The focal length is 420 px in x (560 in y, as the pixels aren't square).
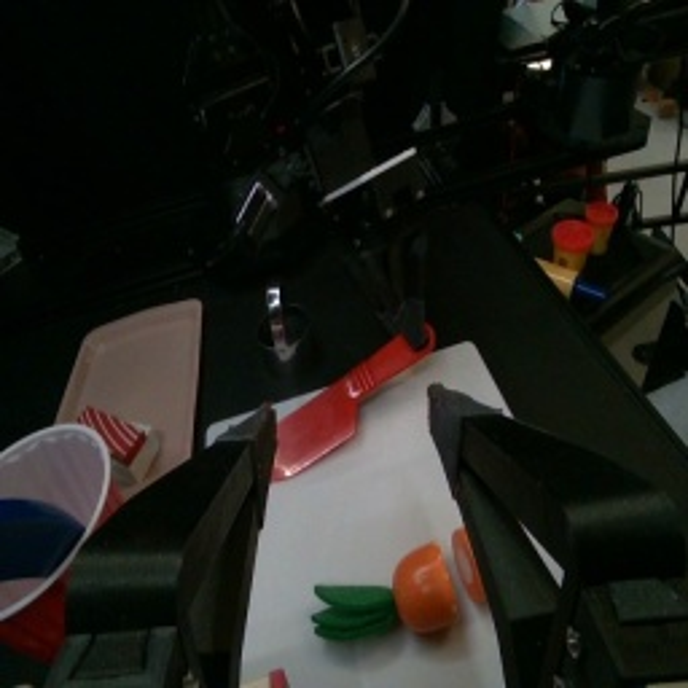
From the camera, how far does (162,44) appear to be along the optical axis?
530 millimetres

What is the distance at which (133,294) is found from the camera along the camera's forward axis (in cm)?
54.8

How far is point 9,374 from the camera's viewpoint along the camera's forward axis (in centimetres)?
49.1

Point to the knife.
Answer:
[348, 404]

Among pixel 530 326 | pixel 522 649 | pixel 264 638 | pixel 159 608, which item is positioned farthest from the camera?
pixel 530 326

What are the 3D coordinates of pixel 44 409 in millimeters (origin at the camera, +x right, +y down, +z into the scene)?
(-323, 51, 448)

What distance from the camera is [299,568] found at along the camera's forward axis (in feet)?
1.025

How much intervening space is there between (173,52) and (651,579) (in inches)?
24.53

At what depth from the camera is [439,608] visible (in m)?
0.256

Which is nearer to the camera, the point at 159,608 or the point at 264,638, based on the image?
the point at 159,608

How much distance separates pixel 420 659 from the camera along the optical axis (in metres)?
0.267

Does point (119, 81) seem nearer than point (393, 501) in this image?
No

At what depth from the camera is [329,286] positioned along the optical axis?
0.503 metres

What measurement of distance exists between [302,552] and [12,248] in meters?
0.589

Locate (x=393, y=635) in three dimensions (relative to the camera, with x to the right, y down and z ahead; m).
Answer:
(0.032, 0.143, 0.276)

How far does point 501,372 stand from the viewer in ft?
1.294

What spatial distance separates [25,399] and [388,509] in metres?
0.414

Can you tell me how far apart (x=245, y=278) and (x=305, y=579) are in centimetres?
30.5
